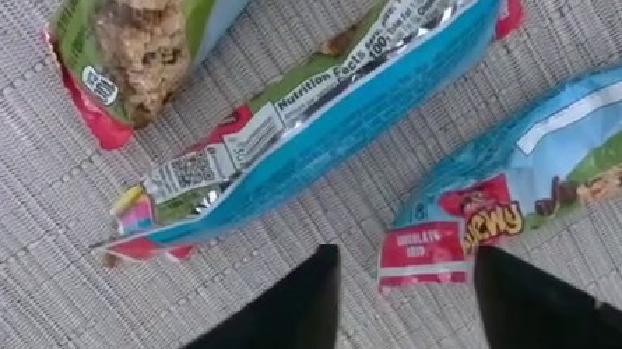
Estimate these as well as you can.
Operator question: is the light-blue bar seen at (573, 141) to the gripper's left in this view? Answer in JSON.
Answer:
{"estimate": false}
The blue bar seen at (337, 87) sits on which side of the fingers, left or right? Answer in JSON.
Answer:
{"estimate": "left"}
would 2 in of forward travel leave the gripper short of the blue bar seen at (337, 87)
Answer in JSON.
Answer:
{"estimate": false}
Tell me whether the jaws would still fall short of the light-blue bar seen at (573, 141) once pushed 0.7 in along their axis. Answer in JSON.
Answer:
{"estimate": true}
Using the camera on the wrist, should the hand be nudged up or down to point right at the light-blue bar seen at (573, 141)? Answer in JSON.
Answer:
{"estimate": "up"}
